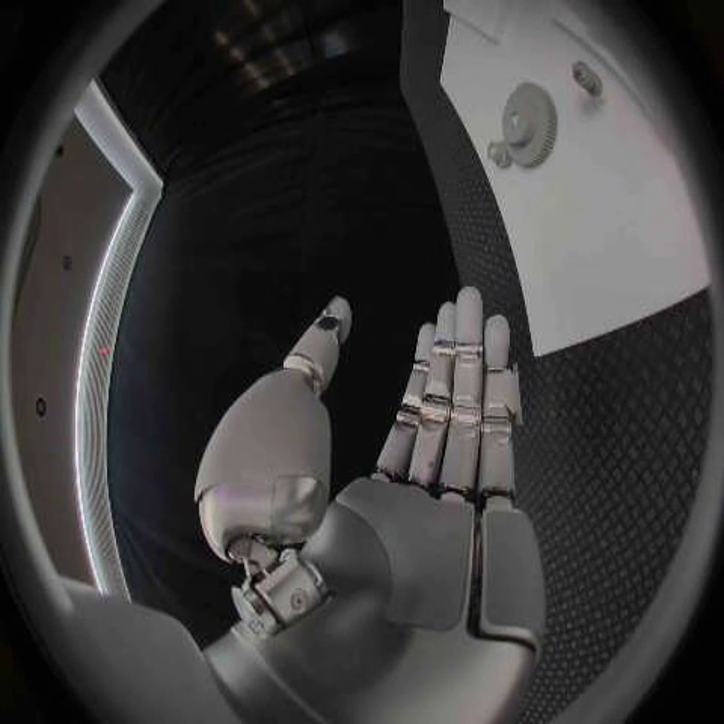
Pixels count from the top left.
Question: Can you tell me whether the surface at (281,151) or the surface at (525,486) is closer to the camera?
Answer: The surface at (525,486)

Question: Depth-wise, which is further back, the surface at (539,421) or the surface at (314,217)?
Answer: The surface at (314,217)

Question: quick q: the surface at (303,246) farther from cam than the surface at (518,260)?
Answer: Yep

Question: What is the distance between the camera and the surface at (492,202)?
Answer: 0.176 meters

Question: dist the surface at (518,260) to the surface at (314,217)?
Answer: 0.706 meters

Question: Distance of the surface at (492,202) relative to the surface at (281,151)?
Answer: 1.069 meters

